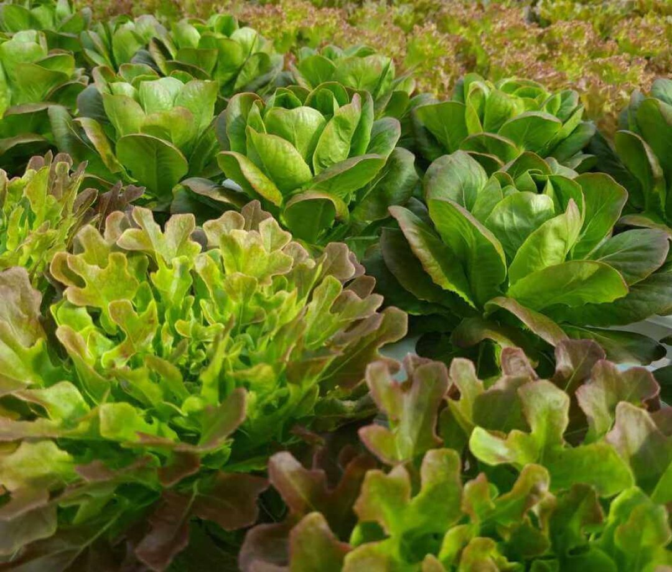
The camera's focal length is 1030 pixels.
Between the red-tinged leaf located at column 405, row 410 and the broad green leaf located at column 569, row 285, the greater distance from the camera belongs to the broad green leaf.
